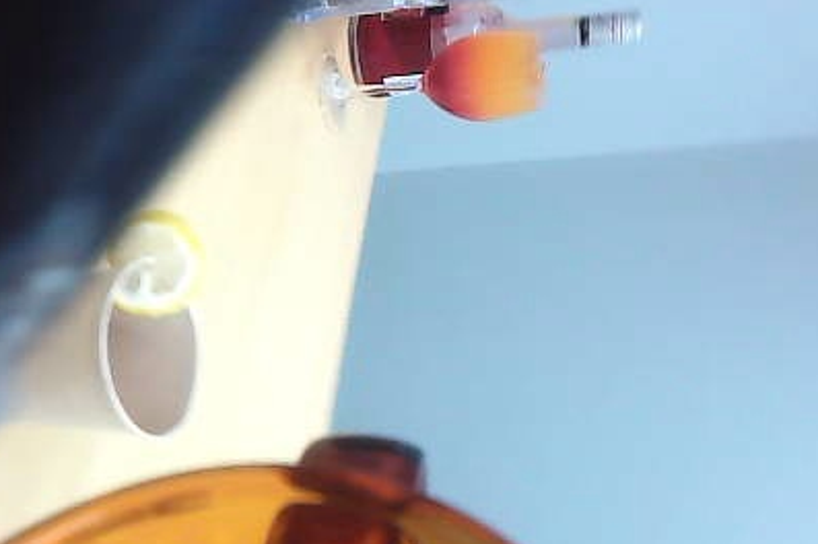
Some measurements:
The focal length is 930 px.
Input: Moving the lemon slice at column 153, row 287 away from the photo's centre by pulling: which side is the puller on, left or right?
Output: left
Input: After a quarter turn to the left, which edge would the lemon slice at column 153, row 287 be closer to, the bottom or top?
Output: bottom
